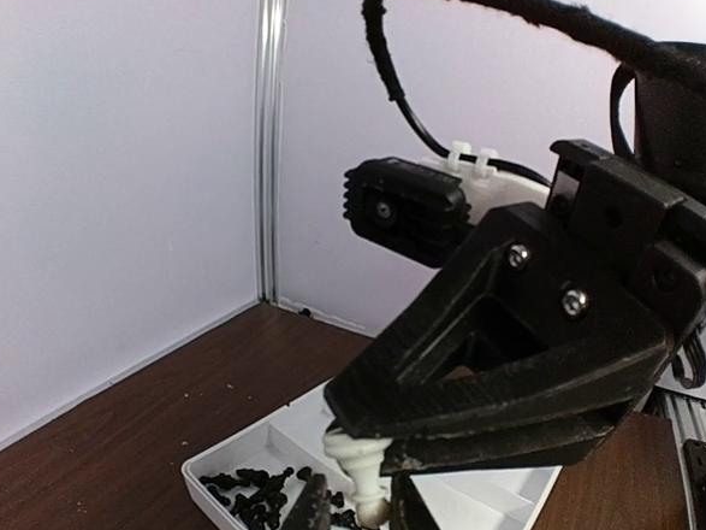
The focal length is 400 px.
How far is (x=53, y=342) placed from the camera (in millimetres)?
405

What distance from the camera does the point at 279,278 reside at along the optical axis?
0.78 m

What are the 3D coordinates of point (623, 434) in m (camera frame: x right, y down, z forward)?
(0.344, 0.211, 0.404)

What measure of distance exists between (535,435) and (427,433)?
0.04 metres

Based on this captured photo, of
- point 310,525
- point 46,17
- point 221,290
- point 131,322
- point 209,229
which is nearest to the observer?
point 310,525

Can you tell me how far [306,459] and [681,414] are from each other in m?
0.52

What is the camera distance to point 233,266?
69.4 cm

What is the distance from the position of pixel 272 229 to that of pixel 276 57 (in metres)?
0.31

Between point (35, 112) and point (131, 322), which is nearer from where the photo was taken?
point (35, 112)

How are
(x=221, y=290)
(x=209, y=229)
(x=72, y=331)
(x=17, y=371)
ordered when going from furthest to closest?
(x=221, y=290), (x=209, y=229), (x=72, y=331), (x=17, y=371)

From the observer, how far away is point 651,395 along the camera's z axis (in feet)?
1.57

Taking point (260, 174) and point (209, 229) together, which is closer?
point (209, 229)

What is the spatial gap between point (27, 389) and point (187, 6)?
1.834ft

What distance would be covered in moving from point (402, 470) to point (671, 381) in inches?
24.15

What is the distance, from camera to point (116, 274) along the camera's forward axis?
48.2 cm

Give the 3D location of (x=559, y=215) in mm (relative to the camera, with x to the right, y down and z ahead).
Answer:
(63, -16, 113)

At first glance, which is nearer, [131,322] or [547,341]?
[547,341]

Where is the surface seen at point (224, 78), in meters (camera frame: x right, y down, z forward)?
(-0.205, -0.297, 0.580)

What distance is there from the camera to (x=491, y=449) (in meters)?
0.09

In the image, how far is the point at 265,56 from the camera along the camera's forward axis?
628 millimetres

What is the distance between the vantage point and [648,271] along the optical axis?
0.260 ft

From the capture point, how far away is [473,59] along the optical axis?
48.6cm

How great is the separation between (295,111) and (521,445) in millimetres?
660
